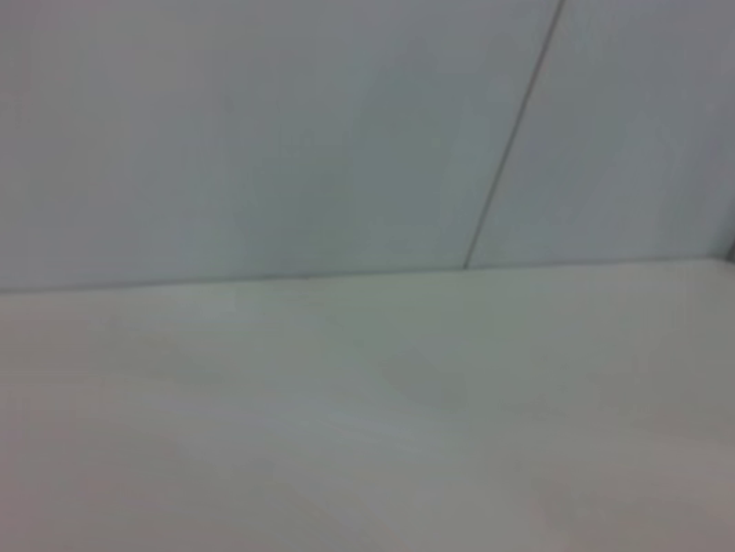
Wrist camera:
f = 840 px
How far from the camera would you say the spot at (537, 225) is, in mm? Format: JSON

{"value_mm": 601}

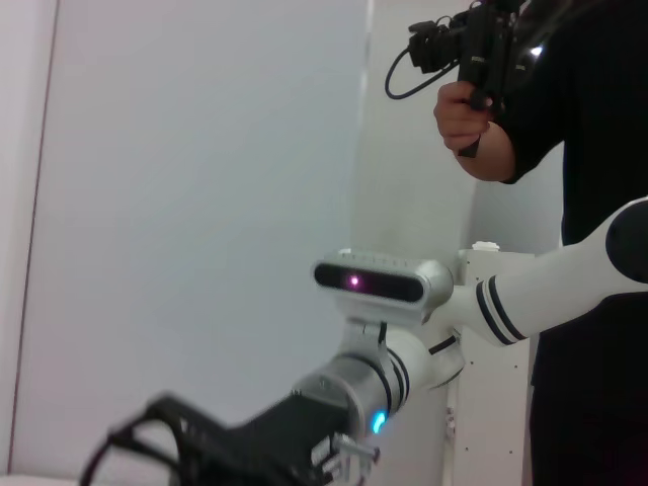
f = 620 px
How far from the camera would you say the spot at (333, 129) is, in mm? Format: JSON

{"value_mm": 759}

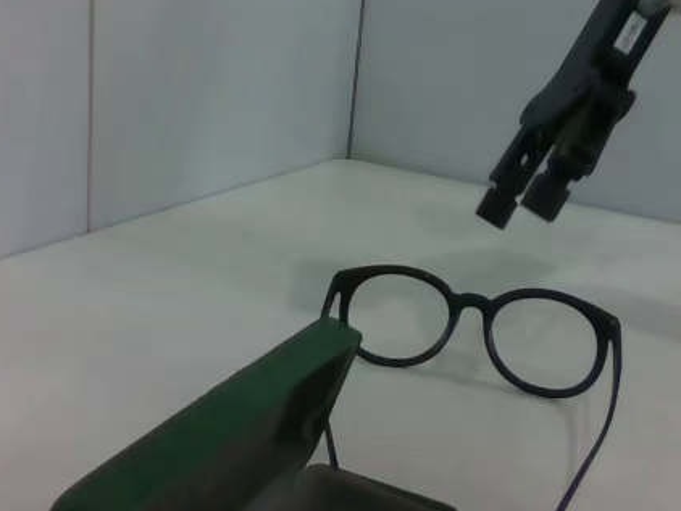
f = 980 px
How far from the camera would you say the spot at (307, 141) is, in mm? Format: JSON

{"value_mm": 927}

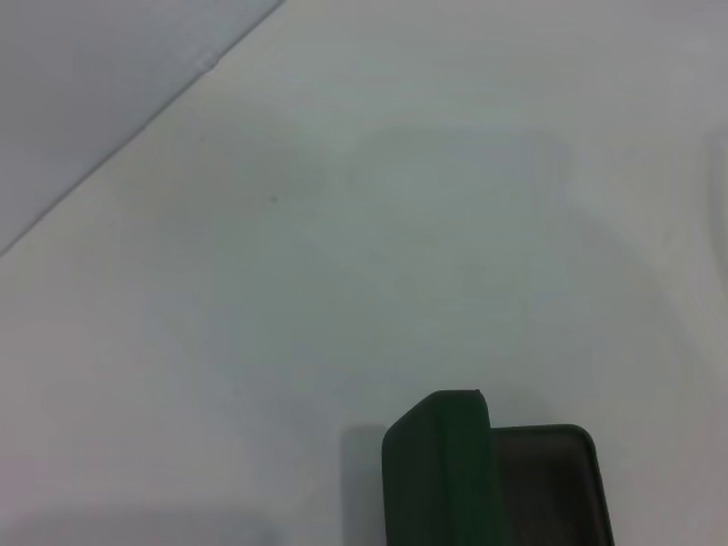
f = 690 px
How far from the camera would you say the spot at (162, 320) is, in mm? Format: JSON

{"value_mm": 304}

